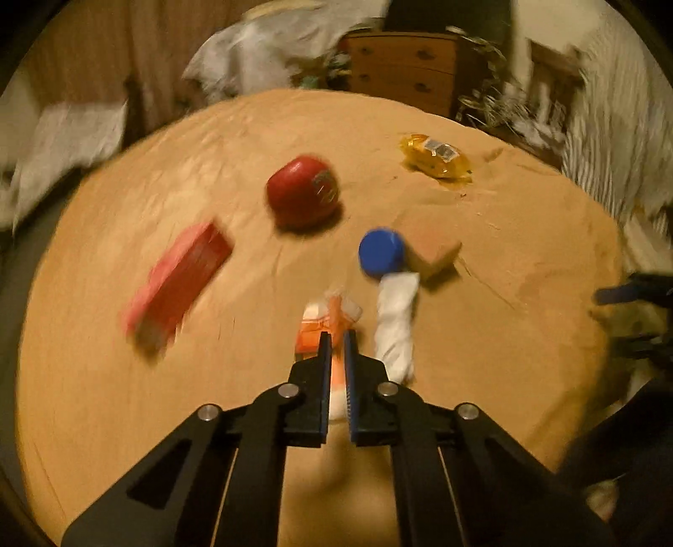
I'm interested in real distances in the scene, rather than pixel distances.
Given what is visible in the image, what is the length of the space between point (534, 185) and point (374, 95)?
137.1 centimetres

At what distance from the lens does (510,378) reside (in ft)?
0.479

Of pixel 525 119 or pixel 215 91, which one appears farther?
pixel 215 91

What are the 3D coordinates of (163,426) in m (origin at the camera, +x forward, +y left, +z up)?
(0.133, 0.130, -0.110)

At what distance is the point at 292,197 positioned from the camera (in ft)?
0.725

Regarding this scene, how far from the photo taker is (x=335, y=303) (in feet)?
0.539

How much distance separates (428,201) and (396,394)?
25.5 centimetres

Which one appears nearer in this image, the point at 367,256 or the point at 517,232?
the point at 367,256

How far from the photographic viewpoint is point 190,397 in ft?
0.492

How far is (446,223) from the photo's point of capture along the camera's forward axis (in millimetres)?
252

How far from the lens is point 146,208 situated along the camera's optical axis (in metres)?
0.339

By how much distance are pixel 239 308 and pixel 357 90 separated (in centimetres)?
172.4

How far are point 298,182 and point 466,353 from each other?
0.647ft

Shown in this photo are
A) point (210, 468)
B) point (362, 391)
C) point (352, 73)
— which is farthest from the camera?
point (352, 73)

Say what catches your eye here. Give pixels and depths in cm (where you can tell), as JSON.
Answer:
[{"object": "red box", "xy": [177, 282], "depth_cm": 18.4}, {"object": "blue cap", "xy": [381, 252], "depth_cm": 20.2}, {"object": "yellow wrapper", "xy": [435, 158], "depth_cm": 28.8}, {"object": "wooden dresser", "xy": [404, 72], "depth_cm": 101.3}, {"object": "orange-and-white wrapper", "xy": [324, 320]}, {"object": "red round tin", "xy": [303, 192], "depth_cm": 22.1}]

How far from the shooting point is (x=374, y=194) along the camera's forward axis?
292mm

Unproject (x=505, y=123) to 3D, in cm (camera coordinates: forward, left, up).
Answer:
(80.4, -73.3, 67.4)

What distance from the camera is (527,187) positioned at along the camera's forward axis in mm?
302
